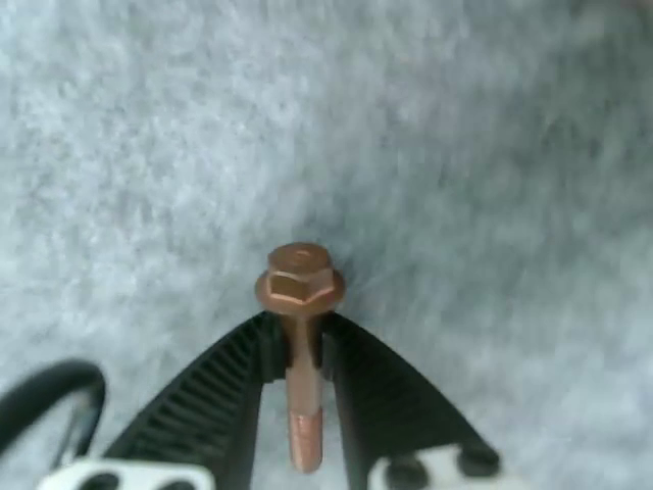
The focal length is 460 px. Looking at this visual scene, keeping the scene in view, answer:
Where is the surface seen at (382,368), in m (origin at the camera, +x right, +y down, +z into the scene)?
(0.013, 0.028, 0.104)

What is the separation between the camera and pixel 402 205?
0.109m

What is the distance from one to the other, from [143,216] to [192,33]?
4.4cm

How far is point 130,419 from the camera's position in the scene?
0.486ft

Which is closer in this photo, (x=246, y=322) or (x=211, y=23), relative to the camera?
(x=211, y=23)

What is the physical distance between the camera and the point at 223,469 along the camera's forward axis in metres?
0.078

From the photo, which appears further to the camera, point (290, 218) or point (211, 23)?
point (290, 218)

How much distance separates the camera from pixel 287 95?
0.098m

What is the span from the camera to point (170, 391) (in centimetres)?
9.6

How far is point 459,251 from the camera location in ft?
0.376

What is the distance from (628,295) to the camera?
0.119 m

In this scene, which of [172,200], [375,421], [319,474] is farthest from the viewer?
[319,474]

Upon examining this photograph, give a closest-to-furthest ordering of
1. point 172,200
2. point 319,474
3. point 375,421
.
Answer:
point 375,421, point 172,200, point 319,474

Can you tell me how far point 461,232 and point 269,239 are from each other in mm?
47

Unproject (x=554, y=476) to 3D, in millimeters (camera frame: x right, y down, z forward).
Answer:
(77, 78, 155)

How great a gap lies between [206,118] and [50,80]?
33mm

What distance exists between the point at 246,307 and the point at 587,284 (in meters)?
0.089

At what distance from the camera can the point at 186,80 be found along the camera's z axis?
9.7cm

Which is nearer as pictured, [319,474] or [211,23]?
[211,23]

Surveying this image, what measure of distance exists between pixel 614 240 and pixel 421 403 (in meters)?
0.063

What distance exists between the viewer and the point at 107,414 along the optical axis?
0.147 m

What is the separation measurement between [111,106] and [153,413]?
65mm

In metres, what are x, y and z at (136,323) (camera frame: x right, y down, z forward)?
(-0.053, 0.022, 0.129)
